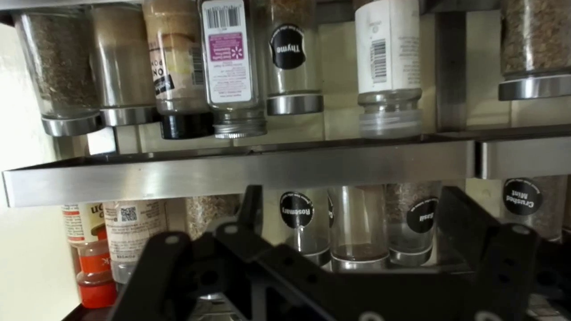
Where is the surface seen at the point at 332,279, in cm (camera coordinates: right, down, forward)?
(1.1, 3.0, 8.4)

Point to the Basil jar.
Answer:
[412,220]

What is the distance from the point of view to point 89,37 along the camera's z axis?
0.244m

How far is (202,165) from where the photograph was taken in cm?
21.0

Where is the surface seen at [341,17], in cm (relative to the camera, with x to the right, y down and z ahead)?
(4.4, -11.9, 27.0)

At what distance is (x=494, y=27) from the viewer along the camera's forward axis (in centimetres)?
27.8

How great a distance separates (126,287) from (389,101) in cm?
18.5

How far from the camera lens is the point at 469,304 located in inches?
2.89

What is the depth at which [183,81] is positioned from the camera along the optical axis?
0.795 ft

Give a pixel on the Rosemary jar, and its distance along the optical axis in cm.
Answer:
(304, 222), 25.7 cm

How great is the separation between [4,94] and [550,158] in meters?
0.414

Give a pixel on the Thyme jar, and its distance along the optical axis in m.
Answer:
[295,62], 0.232 m

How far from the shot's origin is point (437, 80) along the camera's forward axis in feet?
0.928

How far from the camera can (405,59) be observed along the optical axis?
0.211 meters

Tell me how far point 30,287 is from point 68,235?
112mm

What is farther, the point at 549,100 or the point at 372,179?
the point at 549,100

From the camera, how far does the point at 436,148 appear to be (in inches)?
8.15

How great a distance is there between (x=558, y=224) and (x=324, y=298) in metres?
0.264

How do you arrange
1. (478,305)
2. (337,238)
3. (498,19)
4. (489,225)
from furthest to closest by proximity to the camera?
1. (498,19)
2. (337,238)
3. (489,225)
4. (478,305)

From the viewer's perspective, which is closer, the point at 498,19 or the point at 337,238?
the point at 337,238
